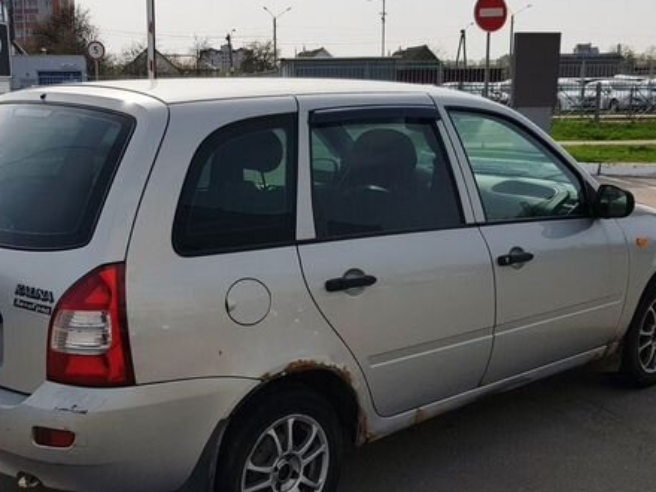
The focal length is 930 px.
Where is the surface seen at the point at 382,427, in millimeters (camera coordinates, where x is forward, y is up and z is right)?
(3781, -742, 223)

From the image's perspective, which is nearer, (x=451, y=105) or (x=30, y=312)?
(x=30, y=312)

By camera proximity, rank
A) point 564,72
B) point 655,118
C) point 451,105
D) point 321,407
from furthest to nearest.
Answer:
point 564,72 → point 655,118 → point 451,105 → point 321,407

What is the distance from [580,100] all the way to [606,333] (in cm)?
2386

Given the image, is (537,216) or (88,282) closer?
(88,282)

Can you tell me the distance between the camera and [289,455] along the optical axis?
3.43 m

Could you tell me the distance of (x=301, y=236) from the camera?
341 centimetres

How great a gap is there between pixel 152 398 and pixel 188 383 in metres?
0.13

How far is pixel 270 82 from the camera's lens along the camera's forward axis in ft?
12.4

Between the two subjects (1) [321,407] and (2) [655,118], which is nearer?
(1) [321,407]

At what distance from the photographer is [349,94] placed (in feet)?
12.5

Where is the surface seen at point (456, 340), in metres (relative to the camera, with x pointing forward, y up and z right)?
(3.94, -0.40, 0.54)

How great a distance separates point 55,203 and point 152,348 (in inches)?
24.6

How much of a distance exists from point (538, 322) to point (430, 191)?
35.2 inches

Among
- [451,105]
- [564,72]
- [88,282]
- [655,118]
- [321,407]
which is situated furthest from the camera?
[564,72]

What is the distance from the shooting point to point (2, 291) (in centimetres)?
305

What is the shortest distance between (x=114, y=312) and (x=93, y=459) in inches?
19.2

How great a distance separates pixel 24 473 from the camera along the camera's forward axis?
3.05 m

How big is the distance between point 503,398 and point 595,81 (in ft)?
78.3

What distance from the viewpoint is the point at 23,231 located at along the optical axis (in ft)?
10.3

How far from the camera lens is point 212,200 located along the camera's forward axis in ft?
10.5

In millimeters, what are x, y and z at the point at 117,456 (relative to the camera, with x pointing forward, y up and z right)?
(2943, -683, -683)

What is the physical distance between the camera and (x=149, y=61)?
732 inches
